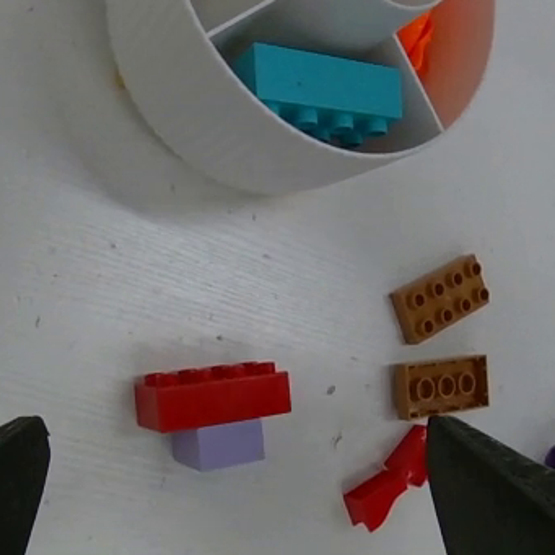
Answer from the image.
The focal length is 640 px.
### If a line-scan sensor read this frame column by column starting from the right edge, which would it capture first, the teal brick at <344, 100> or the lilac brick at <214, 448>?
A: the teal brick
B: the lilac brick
A

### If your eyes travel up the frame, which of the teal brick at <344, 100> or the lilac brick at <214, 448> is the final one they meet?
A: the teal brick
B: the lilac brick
A

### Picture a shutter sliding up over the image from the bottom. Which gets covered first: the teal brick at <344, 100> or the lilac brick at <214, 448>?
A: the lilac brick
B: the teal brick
A

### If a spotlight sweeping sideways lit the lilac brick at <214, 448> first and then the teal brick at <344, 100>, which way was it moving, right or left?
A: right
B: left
A

